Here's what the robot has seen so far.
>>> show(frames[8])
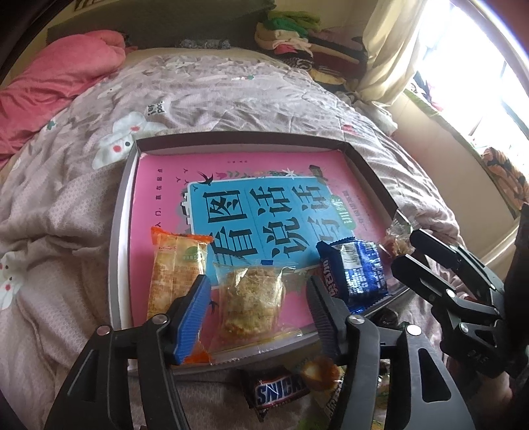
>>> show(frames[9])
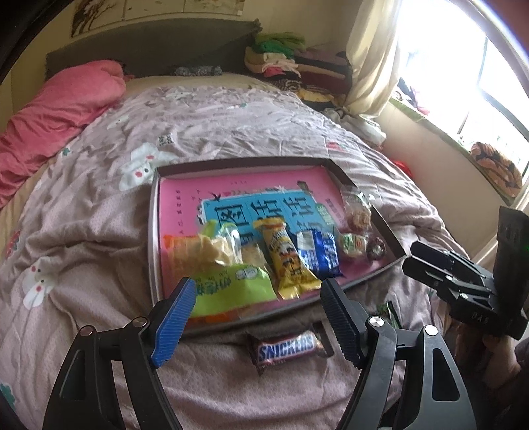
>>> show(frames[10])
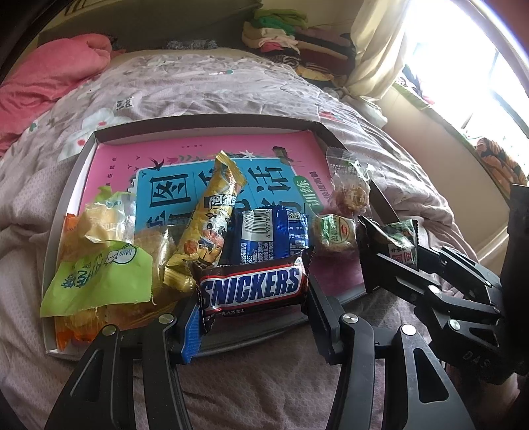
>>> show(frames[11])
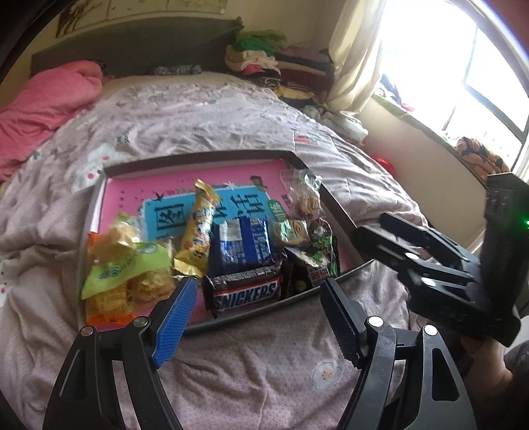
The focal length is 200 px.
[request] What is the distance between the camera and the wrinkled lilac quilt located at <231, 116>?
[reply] approx. 52.4 centimetres
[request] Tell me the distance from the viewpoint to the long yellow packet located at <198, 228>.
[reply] approx. 18.6 centimetres
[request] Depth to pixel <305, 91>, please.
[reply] approx. 145.1 centimetres
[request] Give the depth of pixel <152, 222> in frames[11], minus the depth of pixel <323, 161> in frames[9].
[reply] -13.6 centimetres
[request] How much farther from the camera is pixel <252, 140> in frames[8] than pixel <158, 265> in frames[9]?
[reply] 5.5 centimetres
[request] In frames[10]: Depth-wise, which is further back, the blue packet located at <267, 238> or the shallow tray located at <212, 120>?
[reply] the shallow tray
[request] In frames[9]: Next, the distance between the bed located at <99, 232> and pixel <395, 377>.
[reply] approx. 36.7 centimetres
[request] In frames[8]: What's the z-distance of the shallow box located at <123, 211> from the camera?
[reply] approx. 14.6 centimetres
